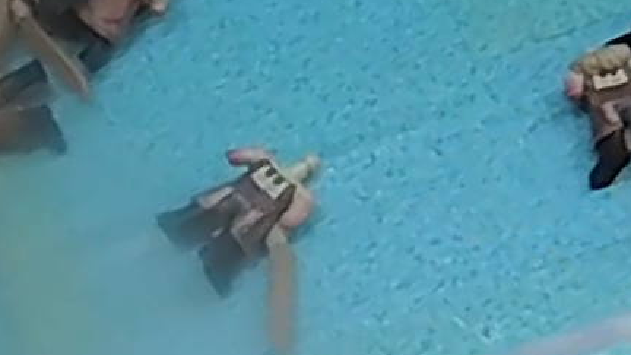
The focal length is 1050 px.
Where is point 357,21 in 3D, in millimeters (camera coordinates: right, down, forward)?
(18, -67, 446)

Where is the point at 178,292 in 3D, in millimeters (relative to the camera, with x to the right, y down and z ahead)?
(-49, 41, 381)

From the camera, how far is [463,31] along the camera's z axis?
0.443 metres

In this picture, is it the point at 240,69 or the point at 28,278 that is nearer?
the point at 28,278

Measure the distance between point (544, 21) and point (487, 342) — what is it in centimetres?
15.1

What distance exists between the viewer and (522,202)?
39.8 cm

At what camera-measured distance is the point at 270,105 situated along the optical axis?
0.424 m

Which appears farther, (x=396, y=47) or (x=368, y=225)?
(x=396, y=47)

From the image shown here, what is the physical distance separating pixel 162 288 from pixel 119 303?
16 mm

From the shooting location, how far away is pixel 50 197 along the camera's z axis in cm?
40.5

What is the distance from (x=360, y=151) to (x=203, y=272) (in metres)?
0.078

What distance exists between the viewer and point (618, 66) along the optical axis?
1.336ft

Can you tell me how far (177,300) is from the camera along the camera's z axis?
14.96 inches

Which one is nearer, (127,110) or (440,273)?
(440,273)

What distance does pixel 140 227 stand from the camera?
15.58 inches

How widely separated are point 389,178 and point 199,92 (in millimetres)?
87

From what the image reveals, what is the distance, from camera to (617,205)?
0.395 m

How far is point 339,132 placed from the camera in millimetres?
416

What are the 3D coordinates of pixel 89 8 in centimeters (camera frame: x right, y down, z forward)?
(-9.1, -6.9, 42.6)

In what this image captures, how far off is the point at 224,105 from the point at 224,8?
5.2 centimetres

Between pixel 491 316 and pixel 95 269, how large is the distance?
5.69 inches
